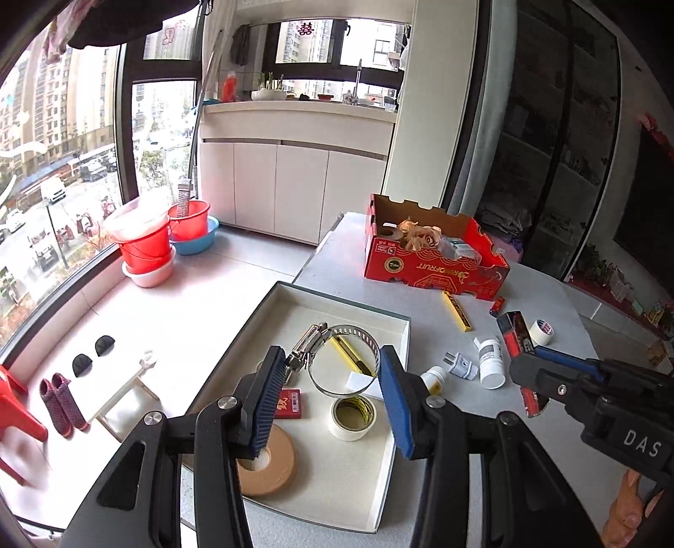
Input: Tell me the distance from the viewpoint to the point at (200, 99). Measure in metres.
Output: about 1.075 metres
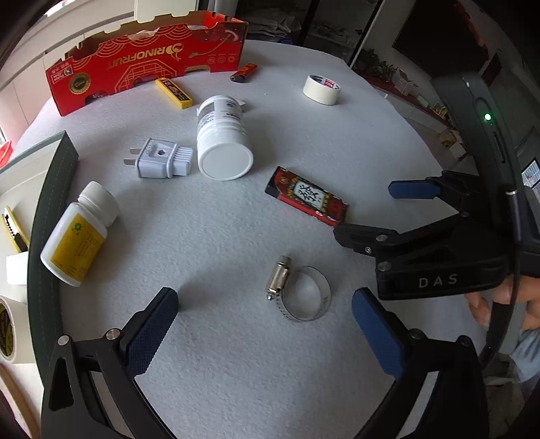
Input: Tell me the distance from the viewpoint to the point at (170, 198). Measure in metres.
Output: about 0.138 metres
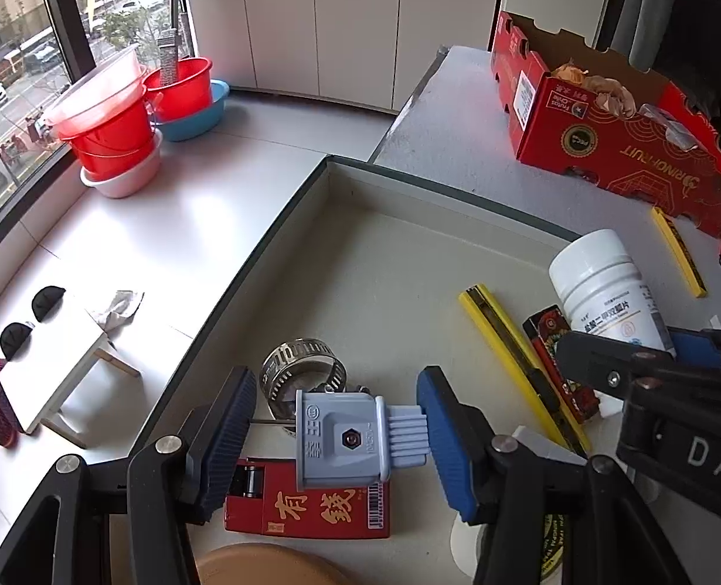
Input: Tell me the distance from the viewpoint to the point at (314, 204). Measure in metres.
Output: about 0.207 metres
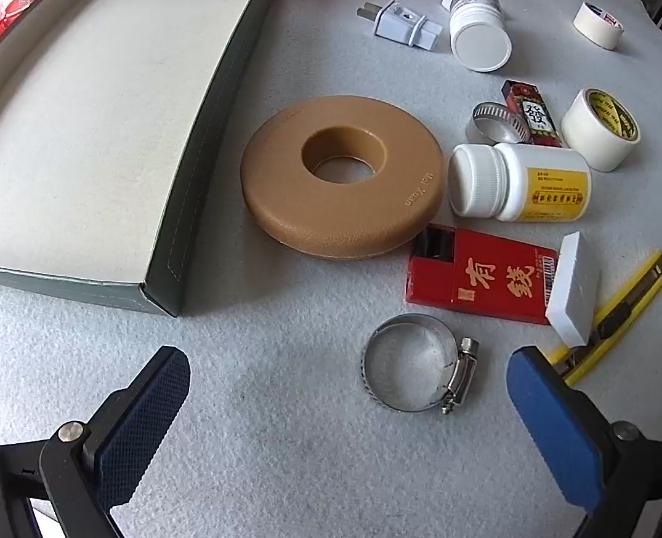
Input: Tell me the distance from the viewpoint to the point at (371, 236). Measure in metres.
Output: about 0.131 metres
